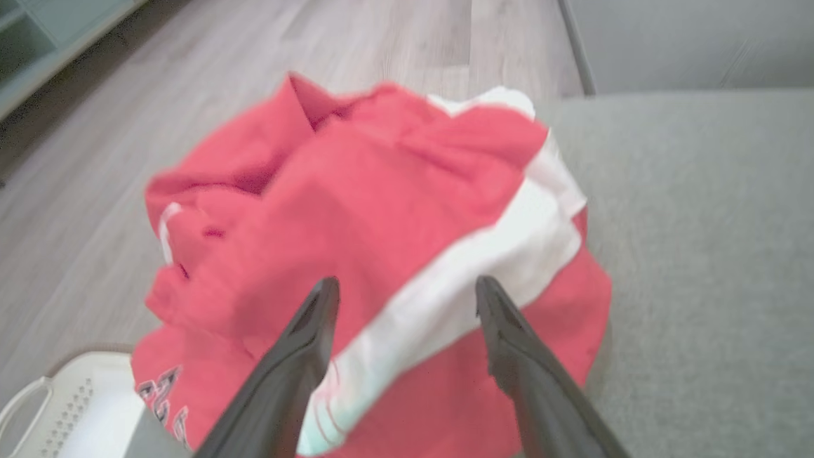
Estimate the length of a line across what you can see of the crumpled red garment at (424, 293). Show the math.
Actual size ≈ 21.8 cm
Opposite edges: (156, 276), (609, 306)
Size in pixels = √((609 − 156)² + (306 − 276)²) = 454 px
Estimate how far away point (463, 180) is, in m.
0.146
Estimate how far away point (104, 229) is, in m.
0.855
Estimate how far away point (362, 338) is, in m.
0.114
